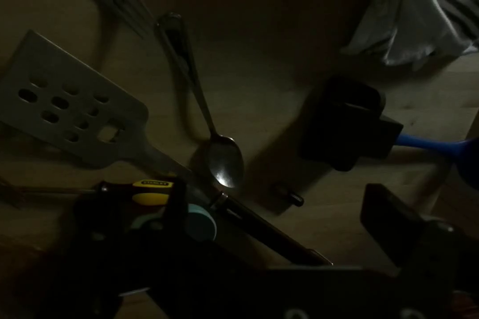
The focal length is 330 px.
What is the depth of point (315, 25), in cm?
33.5
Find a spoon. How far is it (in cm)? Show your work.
Position in the image: (222, 154)
Opposite edges: (161, 17), (235, 186)
Span in the image = sqrt((235 - 161)^2 + (186 - 17)^2) = 184 px
True span: about 19.7 cm
Distance = focal length * true span / span in the image = 330 * 19.7 / 184 = 35.3 cm
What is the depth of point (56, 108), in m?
0.300
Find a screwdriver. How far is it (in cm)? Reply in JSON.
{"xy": [148, 192], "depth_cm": 35.3}
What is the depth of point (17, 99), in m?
0.284
